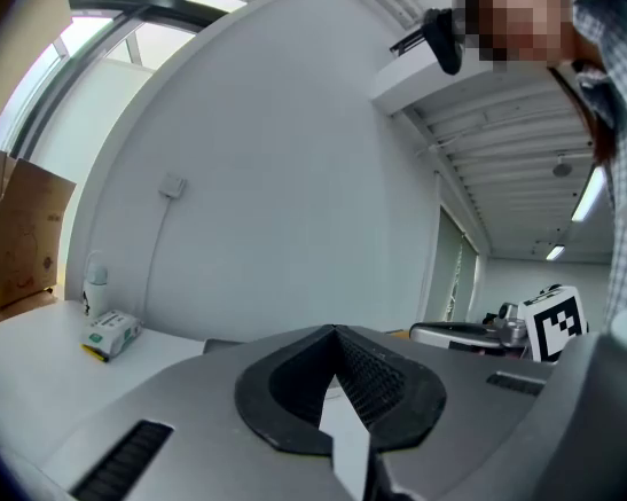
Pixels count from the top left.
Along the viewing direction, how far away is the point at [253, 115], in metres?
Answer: 0.660 metres.
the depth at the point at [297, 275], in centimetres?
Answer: 82.4 centimetres.
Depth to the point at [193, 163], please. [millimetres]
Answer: 575 millimetres.
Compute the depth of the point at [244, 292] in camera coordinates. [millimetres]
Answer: 708 millimetres.
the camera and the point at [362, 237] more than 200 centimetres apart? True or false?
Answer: False.
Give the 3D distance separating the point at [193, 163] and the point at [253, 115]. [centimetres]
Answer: 35.4 centimetres.
